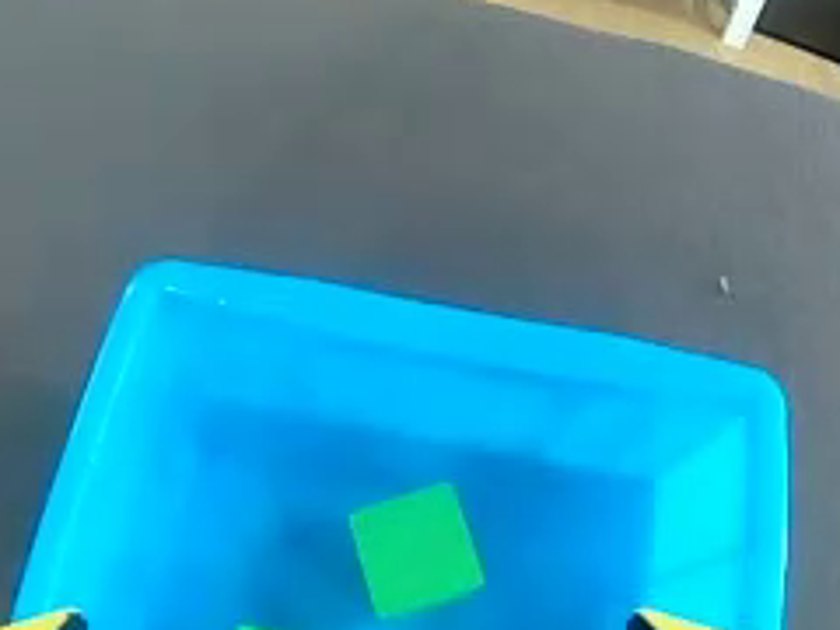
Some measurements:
> How wide is the green cube at (418, 554) where the fingers would close on it?
2.9 centimeters
> Give me the depth of the green cube at (418, 554).
18.6 centimeters
